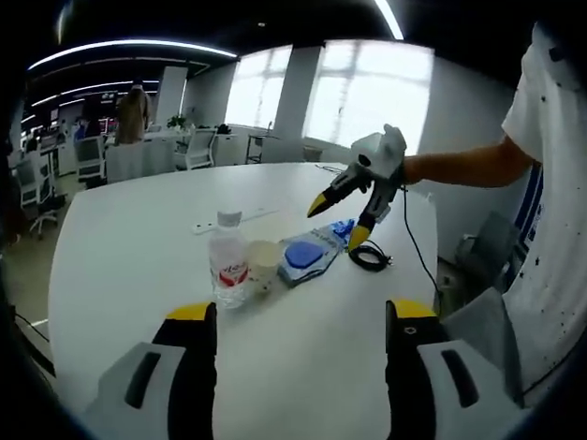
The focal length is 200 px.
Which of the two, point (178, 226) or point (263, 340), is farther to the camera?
point (178, 226)

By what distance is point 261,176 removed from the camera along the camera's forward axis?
3.459 ft

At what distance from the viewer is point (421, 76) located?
1.599 m

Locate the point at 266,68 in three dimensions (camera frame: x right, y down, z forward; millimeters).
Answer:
(-588, -3059, 3114)

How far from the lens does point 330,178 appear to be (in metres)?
1.327

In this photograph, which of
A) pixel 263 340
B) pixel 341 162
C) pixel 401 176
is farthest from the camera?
pixel 341 162

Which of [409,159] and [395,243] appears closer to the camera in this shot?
[409,159]

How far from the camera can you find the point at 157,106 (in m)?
3.811

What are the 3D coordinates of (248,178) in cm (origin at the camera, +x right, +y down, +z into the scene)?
(-23.1, -21.3, 97.9)

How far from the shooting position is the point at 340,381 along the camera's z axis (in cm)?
20.8

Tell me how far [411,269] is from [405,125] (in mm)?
2257

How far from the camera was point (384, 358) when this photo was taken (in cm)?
24.5

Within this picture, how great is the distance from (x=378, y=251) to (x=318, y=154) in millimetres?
2500

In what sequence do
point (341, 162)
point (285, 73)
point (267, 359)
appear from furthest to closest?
point (285, 73) → point (341, 162) → point (267, 359)

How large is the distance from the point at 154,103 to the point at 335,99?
5111mm

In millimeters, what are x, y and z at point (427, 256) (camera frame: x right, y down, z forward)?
(479, 132, 582)

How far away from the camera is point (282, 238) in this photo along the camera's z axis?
53.6 centimetres

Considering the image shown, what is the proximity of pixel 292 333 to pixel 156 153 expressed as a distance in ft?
3.706

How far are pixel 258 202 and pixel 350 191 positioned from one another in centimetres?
45.0

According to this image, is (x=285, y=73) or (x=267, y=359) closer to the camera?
(x=267, y=359)

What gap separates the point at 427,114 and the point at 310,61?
2.050 metres

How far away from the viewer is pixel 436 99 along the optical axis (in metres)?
1.564

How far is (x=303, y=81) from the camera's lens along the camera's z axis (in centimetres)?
265.5
